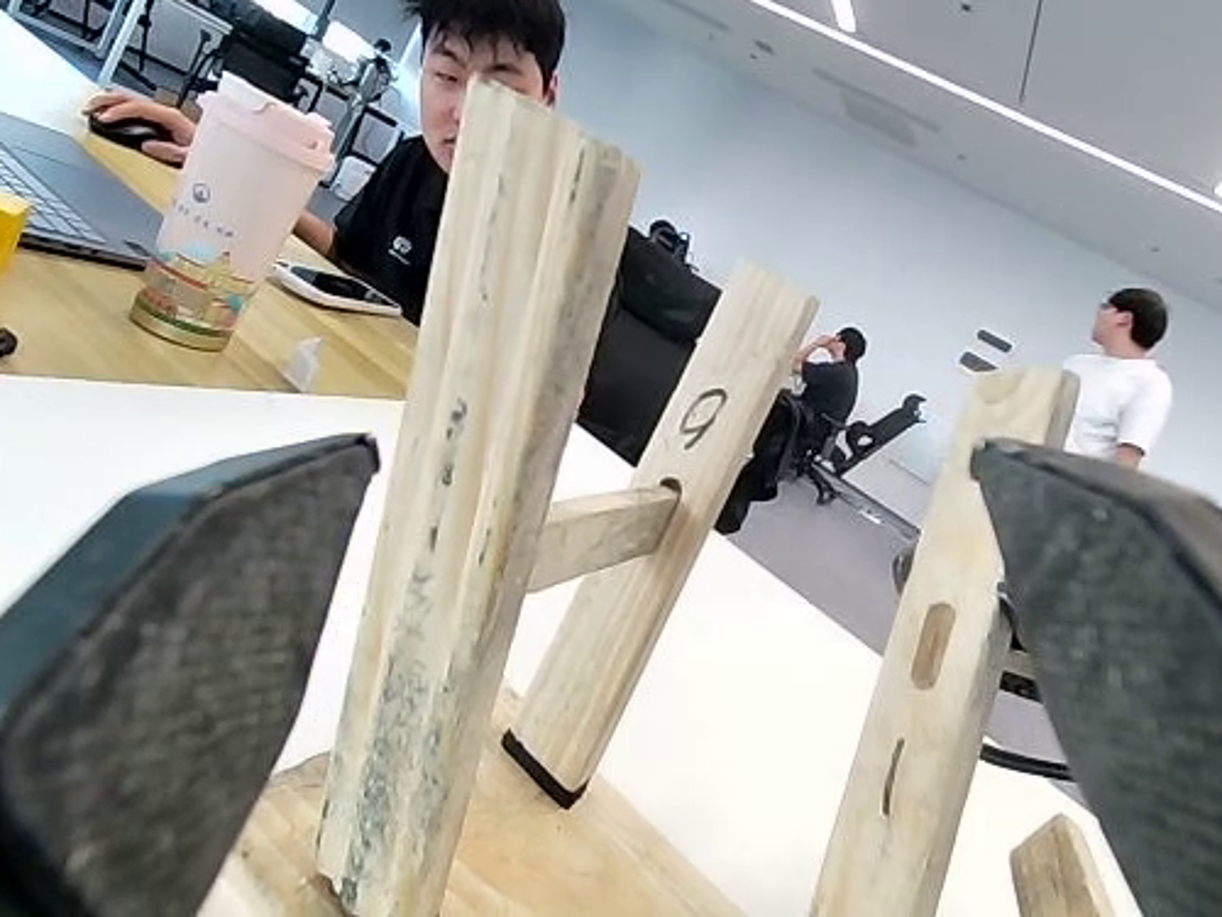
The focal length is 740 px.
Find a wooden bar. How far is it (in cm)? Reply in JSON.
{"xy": [641, 514], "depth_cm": 25.5}
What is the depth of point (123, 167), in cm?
78.4
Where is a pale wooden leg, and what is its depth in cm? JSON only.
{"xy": [602, 673], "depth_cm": 28.8}
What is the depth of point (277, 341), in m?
0.621
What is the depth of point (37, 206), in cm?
57.7
